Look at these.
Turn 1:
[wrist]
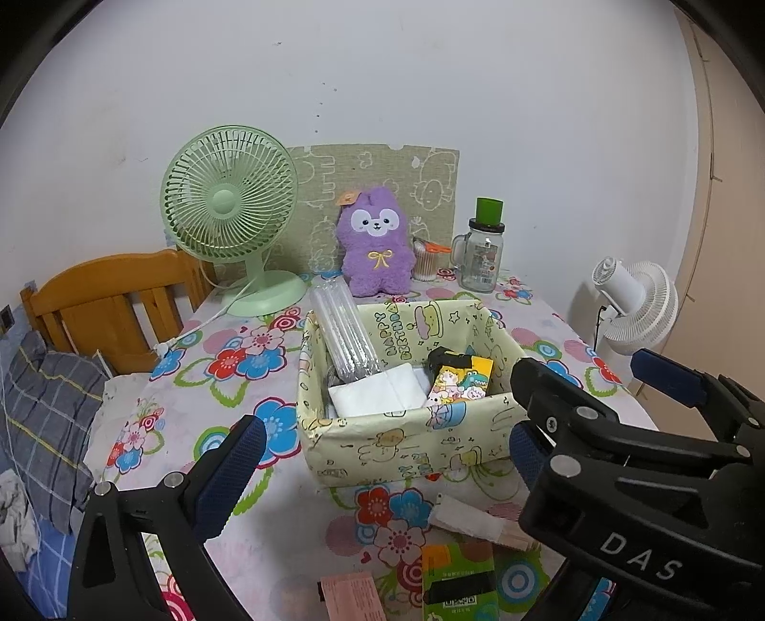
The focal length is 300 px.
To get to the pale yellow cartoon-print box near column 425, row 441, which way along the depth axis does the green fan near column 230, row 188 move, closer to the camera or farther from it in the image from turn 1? Closer
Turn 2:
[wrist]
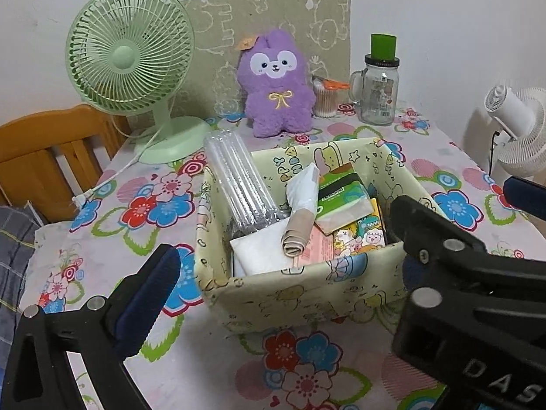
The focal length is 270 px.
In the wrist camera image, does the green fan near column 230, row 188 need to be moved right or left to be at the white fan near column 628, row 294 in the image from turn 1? Right
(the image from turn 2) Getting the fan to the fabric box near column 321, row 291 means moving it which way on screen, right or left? Right
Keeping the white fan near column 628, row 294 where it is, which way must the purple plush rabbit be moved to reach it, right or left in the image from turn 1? Right
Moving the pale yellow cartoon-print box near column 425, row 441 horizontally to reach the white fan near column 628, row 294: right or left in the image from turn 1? Right
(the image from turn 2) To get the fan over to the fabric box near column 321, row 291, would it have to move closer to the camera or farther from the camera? Closer
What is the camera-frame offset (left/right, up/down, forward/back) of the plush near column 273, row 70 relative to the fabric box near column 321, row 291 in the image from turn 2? Left 53 millimeters, then up 273 millimeters, then forward 307 millimeters
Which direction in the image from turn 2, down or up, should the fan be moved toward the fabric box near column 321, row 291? Down
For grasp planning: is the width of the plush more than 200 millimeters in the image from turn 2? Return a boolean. False
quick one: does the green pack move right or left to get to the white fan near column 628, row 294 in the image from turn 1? Right
